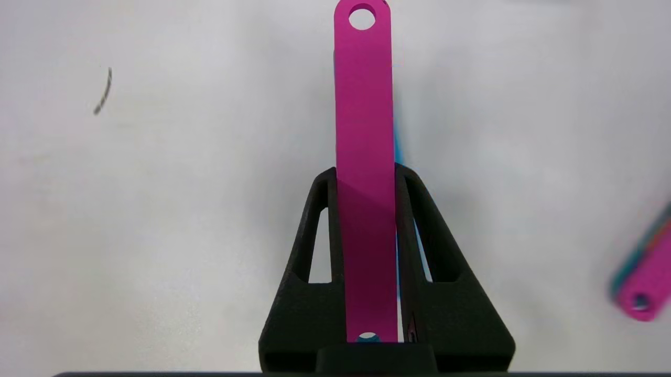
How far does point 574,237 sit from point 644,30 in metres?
0.133

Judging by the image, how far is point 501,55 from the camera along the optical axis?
0.651 feet

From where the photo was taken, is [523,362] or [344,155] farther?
[523,362]

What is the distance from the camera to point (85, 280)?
178 millimetres

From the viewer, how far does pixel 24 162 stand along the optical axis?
0.187 meters

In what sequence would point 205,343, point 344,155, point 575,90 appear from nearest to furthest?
point 344,155 → point 205,343 → point 575,90

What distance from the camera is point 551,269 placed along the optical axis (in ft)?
0.595

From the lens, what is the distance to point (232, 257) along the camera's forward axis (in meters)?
0.181

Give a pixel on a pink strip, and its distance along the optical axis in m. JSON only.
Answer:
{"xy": [364, 105], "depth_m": 0.122}

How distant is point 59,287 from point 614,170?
1.007 feet

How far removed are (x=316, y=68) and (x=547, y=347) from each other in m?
0.196

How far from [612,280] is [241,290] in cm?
19.7

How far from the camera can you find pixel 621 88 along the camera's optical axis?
196 millimetres

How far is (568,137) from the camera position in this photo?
19.1 cm

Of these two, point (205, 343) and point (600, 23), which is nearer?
point (205, 343)

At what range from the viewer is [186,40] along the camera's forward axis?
0.198 metres

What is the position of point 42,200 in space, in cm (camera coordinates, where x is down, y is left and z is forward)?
(0.4, 16.1, 18.4)

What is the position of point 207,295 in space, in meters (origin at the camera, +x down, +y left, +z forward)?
(0.054, 0.069, 0.179)
